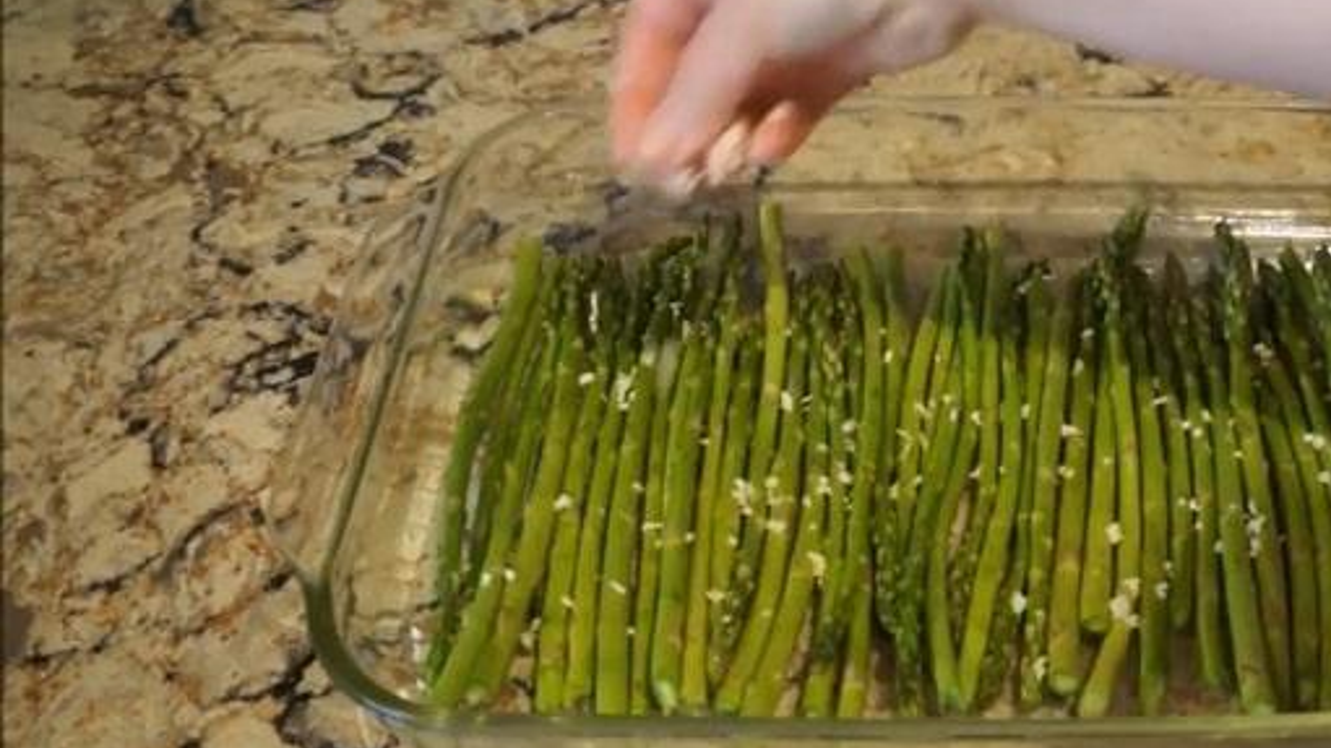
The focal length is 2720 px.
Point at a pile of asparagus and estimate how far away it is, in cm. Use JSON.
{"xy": [1019, 486], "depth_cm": 69.5}
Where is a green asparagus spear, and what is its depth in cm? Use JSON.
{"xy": [1256, 465], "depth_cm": 70.3}
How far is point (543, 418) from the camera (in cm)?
70.8
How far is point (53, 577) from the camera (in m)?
0.683
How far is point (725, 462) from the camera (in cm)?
69.6
